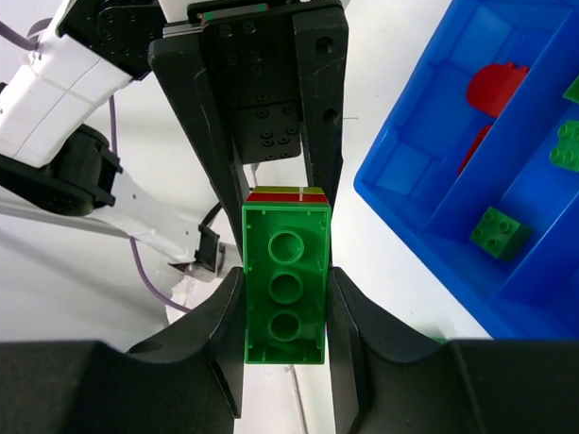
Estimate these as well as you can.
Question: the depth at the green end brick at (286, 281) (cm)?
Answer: 13.4

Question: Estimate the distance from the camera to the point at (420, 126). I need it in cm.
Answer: 34.9

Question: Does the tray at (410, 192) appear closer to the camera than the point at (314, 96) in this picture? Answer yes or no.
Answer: no

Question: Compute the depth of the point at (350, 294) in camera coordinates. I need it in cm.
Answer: 10.7

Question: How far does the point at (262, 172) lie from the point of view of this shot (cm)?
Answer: 82.7

